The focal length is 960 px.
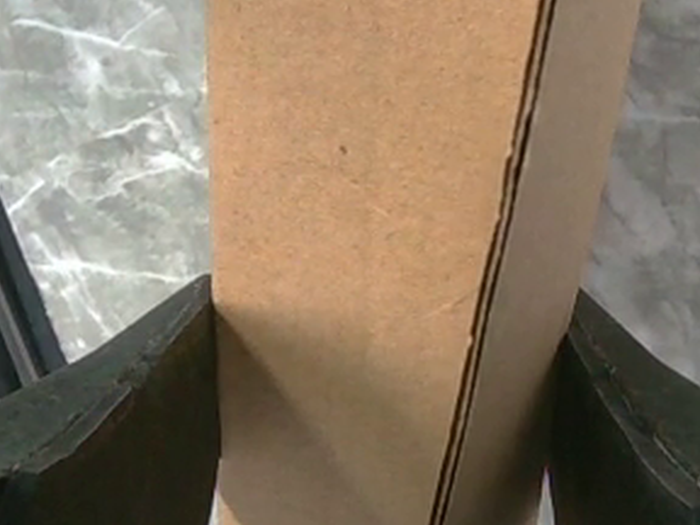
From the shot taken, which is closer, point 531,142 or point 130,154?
point 531,142

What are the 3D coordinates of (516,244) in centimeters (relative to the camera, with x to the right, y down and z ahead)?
(2.0, -0.2, 11.3)

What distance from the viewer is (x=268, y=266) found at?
0.124 m

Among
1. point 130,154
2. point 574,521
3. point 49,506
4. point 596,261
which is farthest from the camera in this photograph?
point 130,154

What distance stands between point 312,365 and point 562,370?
0.114 feet

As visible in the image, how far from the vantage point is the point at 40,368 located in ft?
1.024

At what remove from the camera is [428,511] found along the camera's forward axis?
0.129 m

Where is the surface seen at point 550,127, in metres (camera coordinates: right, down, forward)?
(0.023, -0.016, 0.109)

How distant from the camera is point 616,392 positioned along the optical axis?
3.82 inches

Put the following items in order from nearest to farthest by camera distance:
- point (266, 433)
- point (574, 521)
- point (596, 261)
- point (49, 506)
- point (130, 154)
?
point (49, 506), point (574, 521), point (266, 433), point (596, 261), point (130, 154)

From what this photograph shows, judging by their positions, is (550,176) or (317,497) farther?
(317,497)

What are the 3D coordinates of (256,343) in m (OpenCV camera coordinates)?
(-0.012, 0.011, 0.130)

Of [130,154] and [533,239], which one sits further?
[130,154]

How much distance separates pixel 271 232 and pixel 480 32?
1.48 inches

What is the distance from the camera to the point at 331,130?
0.371 ft

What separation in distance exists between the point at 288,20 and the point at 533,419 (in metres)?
0.065

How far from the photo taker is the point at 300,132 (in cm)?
11.5

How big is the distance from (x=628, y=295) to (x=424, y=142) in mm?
130

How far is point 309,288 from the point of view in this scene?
4.85 inches

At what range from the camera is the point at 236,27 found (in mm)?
112

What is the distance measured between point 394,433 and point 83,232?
0.184 m

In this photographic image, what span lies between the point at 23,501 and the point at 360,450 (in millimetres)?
64

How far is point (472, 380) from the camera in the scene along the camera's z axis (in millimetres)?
117
